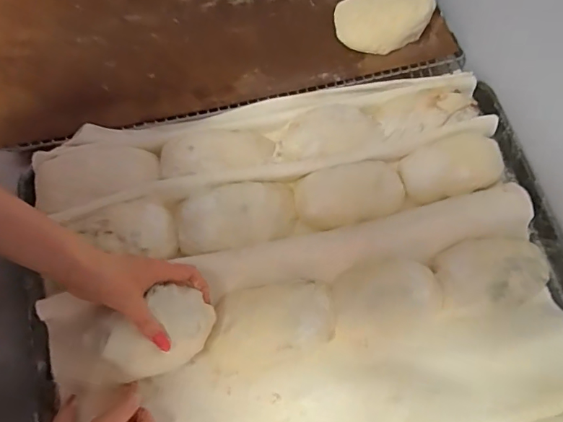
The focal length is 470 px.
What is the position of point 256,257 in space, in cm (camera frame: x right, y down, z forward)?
(-2.7, 5.0, 52.7)

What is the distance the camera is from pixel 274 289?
524 mm

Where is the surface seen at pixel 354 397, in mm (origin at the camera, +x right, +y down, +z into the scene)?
(76, 192, 502)

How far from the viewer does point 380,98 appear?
0.592 m

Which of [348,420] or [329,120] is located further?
[329,120]

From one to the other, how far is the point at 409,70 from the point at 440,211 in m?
0.195

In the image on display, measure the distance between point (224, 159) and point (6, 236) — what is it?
0.747ft

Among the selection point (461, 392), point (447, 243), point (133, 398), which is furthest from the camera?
point (447, 243)

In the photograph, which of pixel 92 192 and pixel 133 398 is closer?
pixel 133 398

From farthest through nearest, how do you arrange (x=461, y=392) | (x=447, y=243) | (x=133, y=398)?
(x=447, y=243), (x=461, y=392), (x=133, y=398)

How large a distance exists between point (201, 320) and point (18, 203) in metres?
0.198

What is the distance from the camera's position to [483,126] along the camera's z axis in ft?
1.883

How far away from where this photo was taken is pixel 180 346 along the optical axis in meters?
0.464

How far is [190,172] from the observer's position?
537mm

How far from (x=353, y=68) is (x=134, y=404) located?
469 mm

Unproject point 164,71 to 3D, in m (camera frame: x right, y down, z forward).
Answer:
(-0.149, -0.179, 0.592)

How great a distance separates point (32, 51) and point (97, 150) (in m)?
0.157

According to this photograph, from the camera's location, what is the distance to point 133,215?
515 millimetres

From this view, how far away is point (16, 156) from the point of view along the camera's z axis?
0.553 metres

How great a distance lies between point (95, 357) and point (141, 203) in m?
0.163

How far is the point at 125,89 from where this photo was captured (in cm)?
57.5

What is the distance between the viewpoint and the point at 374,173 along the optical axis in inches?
22.00

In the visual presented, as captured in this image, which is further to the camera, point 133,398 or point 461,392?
point 461,392
